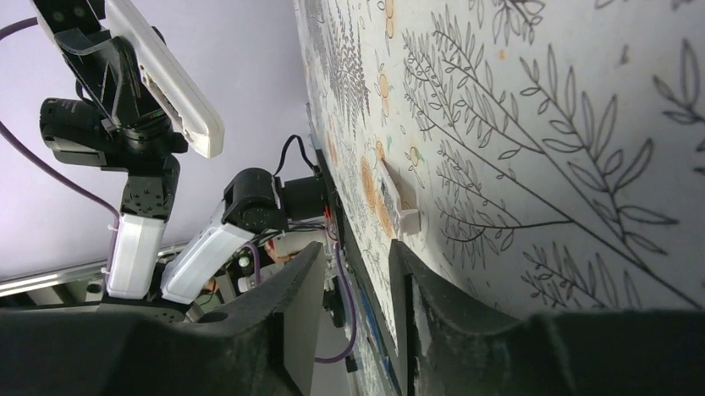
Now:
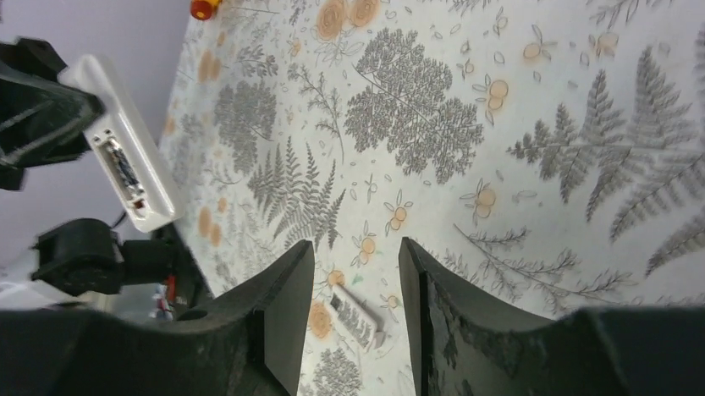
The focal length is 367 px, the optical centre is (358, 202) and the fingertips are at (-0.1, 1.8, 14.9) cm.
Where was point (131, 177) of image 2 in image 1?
[175, 103]
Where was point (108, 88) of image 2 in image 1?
[127, 25]
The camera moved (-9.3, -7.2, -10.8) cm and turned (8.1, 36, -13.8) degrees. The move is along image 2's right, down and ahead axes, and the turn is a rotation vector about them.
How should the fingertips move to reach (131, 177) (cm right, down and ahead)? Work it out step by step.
In image 1: (175, 103)
Lens distortion: small
With the camera's turn undone = (175, 103) rotated by (-8.1, -36, 13.8) degrees = (-241, -11)
Disparity in x = -241 − 131 = -372 px
Pixels from centre = -241 − 358 = -599 px
Depth = (focal length × move right − pixels from centre × move ahead) / disparity = (367 × (-9.3) − (-599) × (-10.8)) / (-372) = (-3413.1 − 6469.2) / (-372) = -9882.3 / (-372) = 26.6 cm
Right of the camera = (x − centre x) × depth / focal length = (131 − 358) × 26.6 / 367 = -16.5 cm
Down from the camera = (y − centre y) × depth / focal length = (177 − 202) × 26.6 / 367 = -1.8 cm
From the fingertips = (right, down, depth) − fingertips = (-16.5, -1.8, 26.6) − (-0.1, 1.8, 14.9) = (-16.4, -3.6, 11.7) cm
Between the fingers? no
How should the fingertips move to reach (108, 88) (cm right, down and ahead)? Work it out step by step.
In image 1: (127, 25)
Lens distortion: small
With the camera's turn undone = (127, 25) rotated by (-8.1, -36, 13.8) degrees = (-318, -185)
Disparity in x = -318 − 108 = -426 px
Pixels from centre = -318 − 358 = -676 px
Depth = (focal length × move right − pixels from centre × move ahead) / disparity = (367 × (-9.3) − (-676) × (-10.8)) / (-426) = (-3413.1 − 7300.8) / (-426) = -10713.9 / (-426) = 25.1 cm
Right of the camera ≈ -17.3 cm
Down from the camera ≈ -7.9 cm
From the fingertips = (right, down, depth) − fingertips = (-17.3, -7.9, 25.1) − (-0.1, 1.8, 14.9) = (-17.2, -9.7, 10.2) cm
Between the fingers? no
